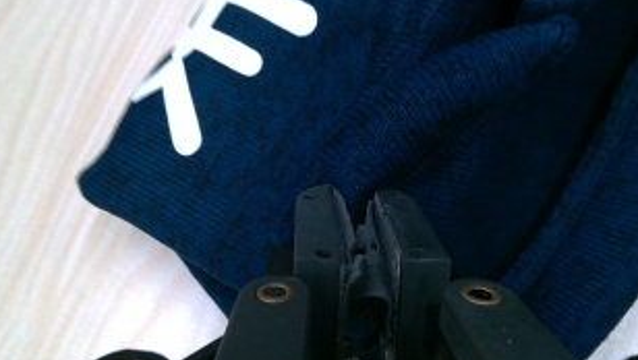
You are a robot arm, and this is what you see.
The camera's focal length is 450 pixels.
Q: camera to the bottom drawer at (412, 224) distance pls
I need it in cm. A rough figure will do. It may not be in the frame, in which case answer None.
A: None
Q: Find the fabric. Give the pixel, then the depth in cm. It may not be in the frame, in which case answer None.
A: (454, 87), 11 centimeters
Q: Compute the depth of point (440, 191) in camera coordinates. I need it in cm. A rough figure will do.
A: 12 centimeters.
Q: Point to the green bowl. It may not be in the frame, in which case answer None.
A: None
